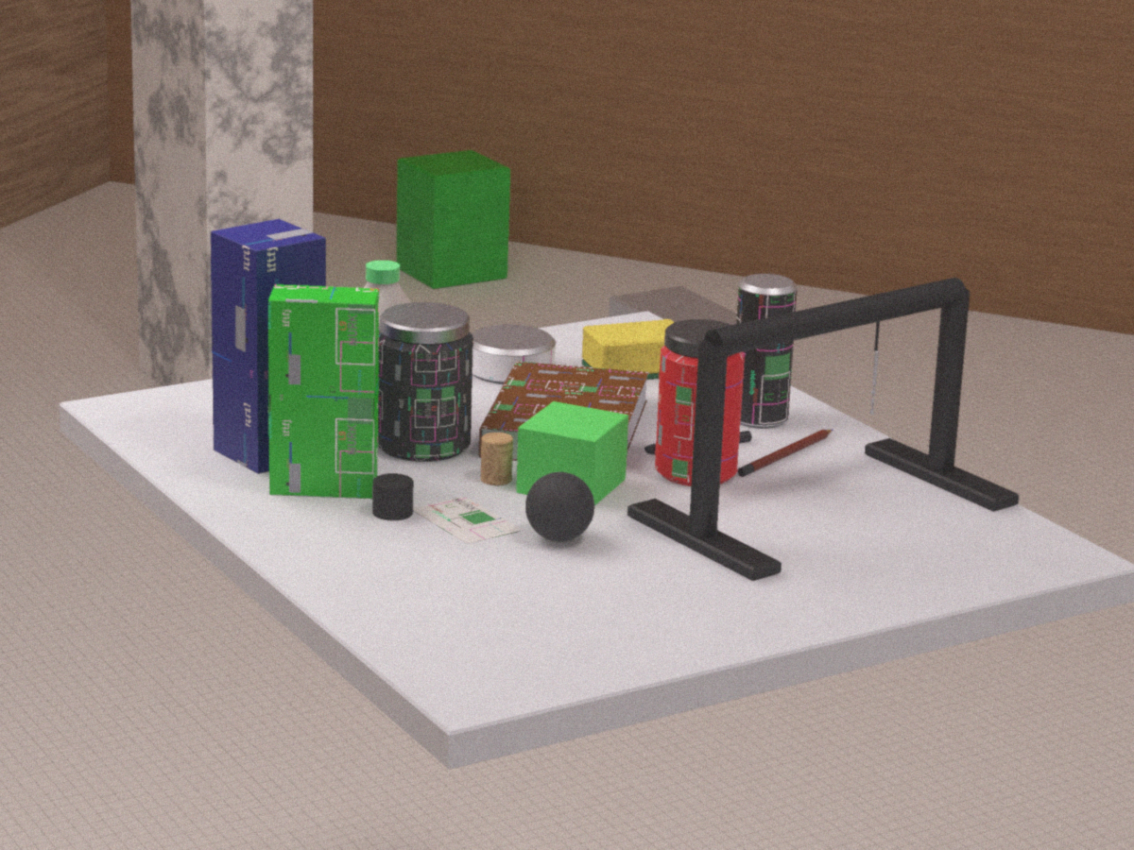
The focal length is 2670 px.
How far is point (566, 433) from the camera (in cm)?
223.5
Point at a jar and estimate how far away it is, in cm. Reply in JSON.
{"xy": [424, 382], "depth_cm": 229.8}
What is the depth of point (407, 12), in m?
5.774
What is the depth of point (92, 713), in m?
3.654
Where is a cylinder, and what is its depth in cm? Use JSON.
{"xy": [392, 497], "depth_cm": 219.3}
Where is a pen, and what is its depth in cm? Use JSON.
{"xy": [783, 452], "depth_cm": 236.1}
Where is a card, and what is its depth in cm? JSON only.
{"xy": [466, 519], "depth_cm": 220.7}
